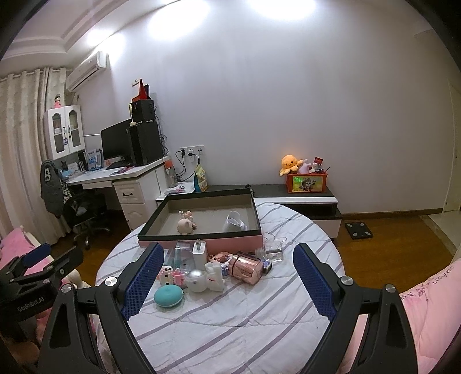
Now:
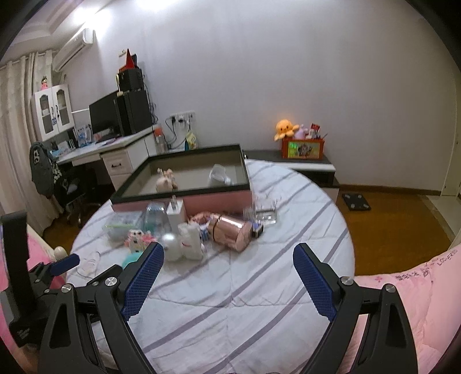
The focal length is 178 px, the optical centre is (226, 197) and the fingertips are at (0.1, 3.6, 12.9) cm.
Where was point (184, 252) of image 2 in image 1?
[209, 285]
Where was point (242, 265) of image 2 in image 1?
[255, 295]
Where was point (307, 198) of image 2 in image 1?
[308, 238]
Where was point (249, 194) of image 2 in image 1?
[261, 238]
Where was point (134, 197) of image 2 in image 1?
[162, 237]
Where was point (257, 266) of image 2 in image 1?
[267, 296]
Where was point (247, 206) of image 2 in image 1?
[258, 247]
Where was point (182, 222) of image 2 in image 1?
[205, 260]
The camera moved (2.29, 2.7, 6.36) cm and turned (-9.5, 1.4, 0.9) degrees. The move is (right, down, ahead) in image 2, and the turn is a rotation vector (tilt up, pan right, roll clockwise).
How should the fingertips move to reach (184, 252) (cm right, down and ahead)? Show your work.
Same point in image 1: (209, 285)
Lens distortion: small
Corrected for the turn = (209, 285) rotated by (9.5, -1.4, -0.9) degrees = (207, 251)
Parallax in x = 207 − 184 = 23 px
Pixels from centre = 207 − 226 = -19 px
Depth = (focal length × move right − pixels from centre × move ahead) ÷ parallax = (178 × 2.29 − (-19) × 6.36) ÷ 23 = (407.62 − (-120.84)) ÷ 23 = 528.46 ÷ 23 = 23.0 cm
Right of the camera ≈ -5.7 cm
Down from the camera ≈ 7.5 cm
From the fingertips = (right, down, depth) − fingertips = (-5.7, 7.5, 23.0) − (0.1, 3.6, 12.9) = (-5.8, 3.9, 10.1) cm
Would closing now pinch that exact spot? no
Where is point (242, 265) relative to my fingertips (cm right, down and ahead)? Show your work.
Same point in image 1: (255, 295)
Lens distortion: too large to triangulate
Estimated depth ≈ 22.1 cm
Right of the camera ≈ 2.0 cm
Down from the camera ≈ 8.9 cm
From the fingertips = (right, down, depth) − fingertips = (2.0, 8.9, 22.1) − (0.1, 3.6, 12.9) = (1.9, 5.3, 9.2) cm
Would closing now pinch that exact spot? no
